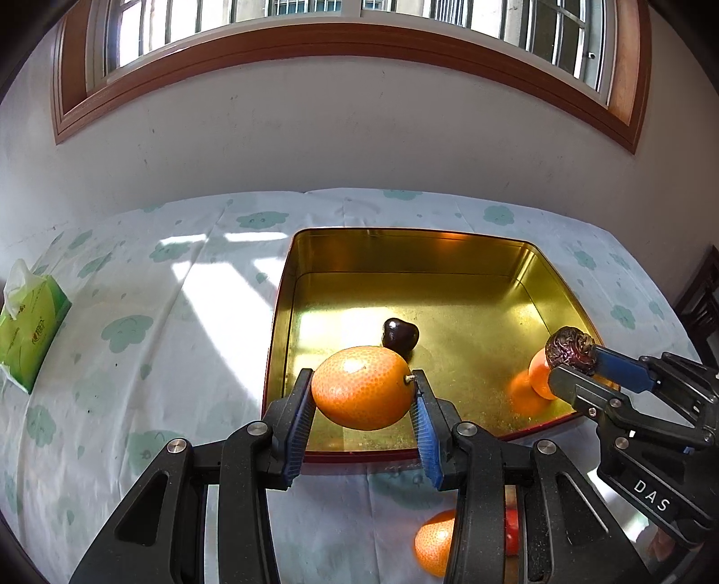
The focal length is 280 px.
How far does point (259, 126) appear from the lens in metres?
0.406

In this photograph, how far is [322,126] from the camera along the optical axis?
42.2 cm

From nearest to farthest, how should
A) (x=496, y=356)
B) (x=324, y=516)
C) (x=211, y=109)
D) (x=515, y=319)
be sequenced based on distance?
(x=324, y=516), (x=496, y=356), (x=515, y=319), (x=211, y=109)

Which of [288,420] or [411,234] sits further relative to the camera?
[411,234]

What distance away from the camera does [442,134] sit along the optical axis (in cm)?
43.8

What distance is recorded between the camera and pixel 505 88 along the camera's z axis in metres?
0.356

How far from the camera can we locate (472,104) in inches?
15.37

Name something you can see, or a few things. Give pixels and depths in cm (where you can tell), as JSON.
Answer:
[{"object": "orange", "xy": [537, 382], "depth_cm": 16.8}, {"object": "kumquat", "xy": [362, 387], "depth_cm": 9.1}, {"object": "tin", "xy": [288, 288]}, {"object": "chestnut", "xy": [400, 334], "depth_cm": 18.9}, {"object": "tissue pack", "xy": [27, 333]}, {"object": "table", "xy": [135, 360], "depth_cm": 17.2}]

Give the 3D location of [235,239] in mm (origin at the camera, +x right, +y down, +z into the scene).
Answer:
(-147, -75, 293)

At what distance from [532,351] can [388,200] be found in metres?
0.272

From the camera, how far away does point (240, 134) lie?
1.346 ft

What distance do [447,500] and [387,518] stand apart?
3.8 cm

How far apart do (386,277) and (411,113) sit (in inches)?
14.24

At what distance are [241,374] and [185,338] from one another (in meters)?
0.066

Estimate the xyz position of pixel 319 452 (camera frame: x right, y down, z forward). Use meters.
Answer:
(-0.018, 0.063, 0.103)

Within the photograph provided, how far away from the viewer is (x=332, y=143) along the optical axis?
1.459ft

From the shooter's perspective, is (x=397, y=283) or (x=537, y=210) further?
(x=537, y=210)

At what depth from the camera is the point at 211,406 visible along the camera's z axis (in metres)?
0.159
